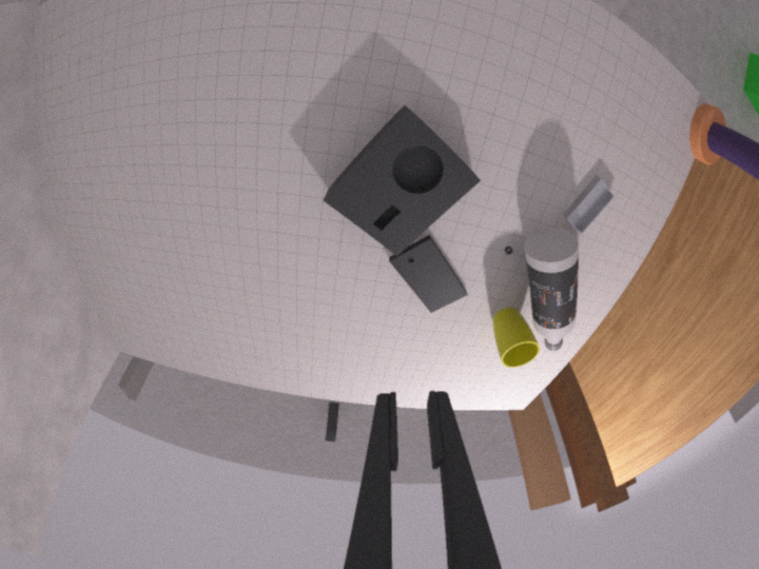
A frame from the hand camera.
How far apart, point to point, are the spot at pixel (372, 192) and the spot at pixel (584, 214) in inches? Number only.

10.5

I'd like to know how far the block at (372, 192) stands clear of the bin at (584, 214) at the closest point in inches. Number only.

5.3

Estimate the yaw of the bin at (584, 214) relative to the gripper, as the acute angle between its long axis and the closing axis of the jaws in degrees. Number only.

58

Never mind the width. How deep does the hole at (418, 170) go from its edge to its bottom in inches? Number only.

0.7

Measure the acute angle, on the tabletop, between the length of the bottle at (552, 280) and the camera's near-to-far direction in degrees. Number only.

24

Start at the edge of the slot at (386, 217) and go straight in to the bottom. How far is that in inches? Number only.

0.6

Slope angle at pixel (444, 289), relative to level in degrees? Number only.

0

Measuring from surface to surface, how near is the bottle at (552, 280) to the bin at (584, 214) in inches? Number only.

0.4

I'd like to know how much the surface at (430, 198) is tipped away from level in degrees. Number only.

0

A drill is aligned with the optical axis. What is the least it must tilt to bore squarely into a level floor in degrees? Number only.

39

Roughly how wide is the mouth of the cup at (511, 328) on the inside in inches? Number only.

2.0

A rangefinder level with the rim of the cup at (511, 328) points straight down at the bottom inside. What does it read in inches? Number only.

2.6

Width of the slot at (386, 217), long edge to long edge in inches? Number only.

0.5

